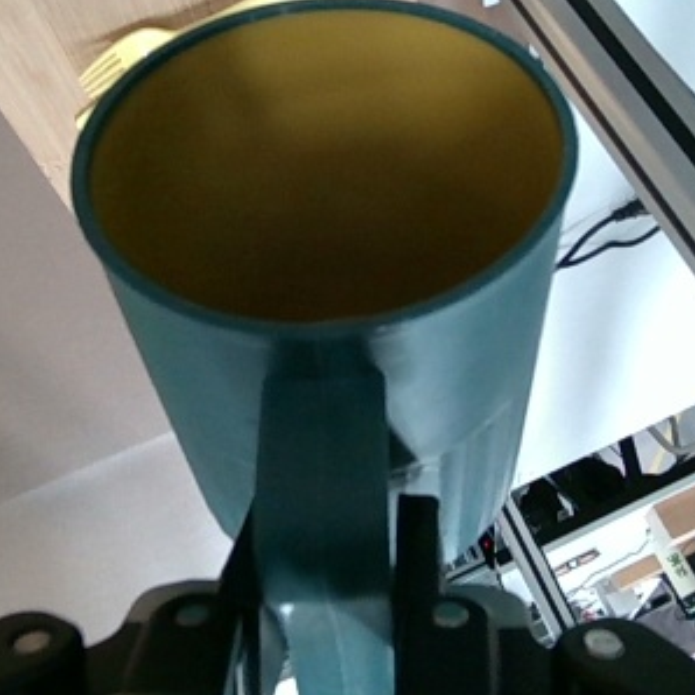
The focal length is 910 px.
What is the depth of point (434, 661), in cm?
10.7
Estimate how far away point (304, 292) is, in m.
0.210
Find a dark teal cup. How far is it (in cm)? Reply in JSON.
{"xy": [323, 187], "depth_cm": 20.1}
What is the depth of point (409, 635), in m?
0.115
